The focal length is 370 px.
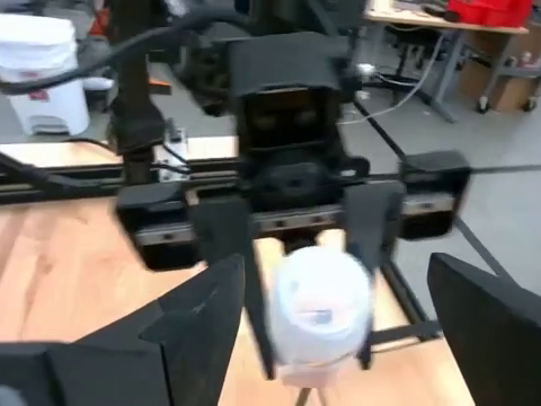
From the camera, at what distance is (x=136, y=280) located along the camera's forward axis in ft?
1.74

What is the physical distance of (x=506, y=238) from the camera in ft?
6.20

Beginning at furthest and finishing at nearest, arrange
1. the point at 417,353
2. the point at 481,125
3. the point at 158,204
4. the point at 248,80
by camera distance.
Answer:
the point at 481,125
the point at 417,353
the point at 158,204
the point at 248,80

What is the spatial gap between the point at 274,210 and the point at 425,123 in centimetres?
304.6

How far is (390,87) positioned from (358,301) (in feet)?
11.41

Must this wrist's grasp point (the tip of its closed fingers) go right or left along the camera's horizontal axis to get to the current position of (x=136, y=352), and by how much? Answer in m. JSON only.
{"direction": "left", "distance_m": 0.039}

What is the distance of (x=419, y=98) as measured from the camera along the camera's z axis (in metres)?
3.25

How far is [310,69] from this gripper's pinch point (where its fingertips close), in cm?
9.2

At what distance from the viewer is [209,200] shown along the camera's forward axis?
18.0cm

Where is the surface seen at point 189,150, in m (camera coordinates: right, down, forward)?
(-0.165, -0.108, 0.773)

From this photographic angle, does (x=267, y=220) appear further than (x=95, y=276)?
No

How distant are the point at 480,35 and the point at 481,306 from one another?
3.67 metres

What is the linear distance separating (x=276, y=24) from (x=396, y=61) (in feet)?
12.29

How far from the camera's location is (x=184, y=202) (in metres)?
0.19

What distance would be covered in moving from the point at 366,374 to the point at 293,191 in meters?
0.19

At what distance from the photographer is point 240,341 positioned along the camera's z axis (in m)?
0.47

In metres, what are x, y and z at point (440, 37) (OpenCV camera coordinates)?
(1.329, -1.295, 2.756)

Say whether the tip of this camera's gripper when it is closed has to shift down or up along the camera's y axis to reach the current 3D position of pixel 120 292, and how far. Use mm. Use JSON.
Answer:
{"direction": "down", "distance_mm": 103}

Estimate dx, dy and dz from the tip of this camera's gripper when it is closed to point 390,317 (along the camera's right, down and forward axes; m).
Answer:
(0.151, 0.143, 0.397)

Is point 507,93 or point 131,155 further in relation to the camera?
point 507,93

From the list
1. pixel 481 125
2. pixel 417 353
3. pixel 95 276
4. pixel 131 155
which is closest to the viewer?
pixel 417 353

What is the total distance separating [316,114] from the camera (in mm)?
174

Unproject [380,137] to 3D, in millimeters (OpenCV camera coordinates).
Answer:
(815, -488, 2651)

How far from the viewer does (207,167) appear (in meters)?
0.72

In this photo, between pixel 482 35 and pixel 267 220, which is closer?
pixel 267 220

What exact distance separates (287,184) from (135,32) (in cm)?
39.8

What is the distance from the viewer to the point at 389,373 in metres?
0.29
